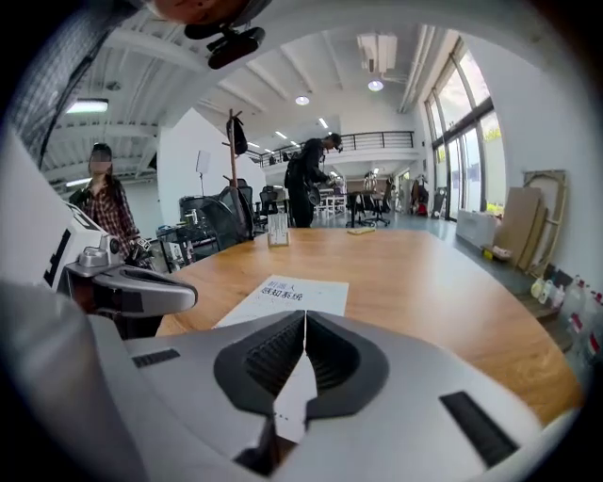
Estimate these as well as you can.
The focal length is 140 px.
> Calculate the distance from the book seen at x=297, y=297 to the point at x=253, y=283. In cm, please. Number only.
13.2
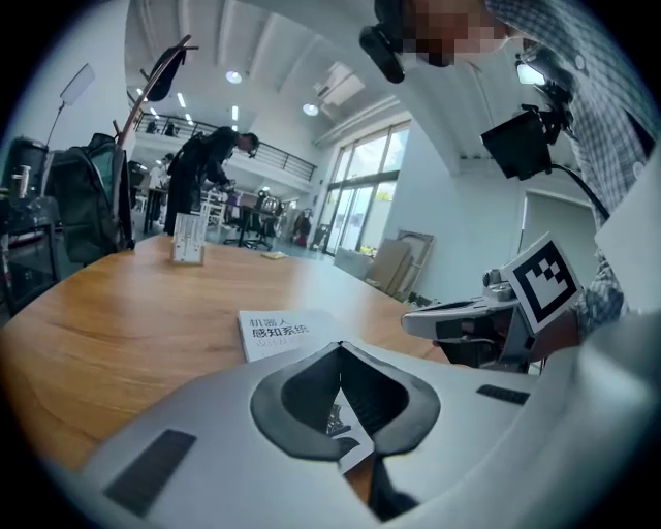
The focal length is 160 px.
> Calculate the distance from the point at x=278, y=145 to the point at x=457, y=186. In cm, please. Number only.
567.5
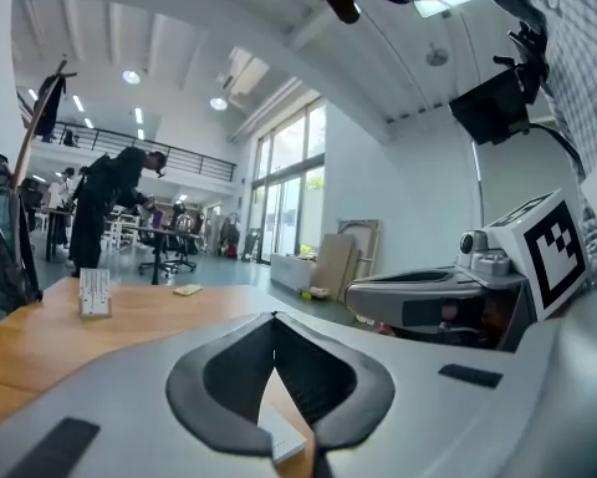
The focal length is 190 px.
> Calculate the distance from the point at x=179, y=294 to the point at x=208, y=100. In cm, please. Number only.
643.6
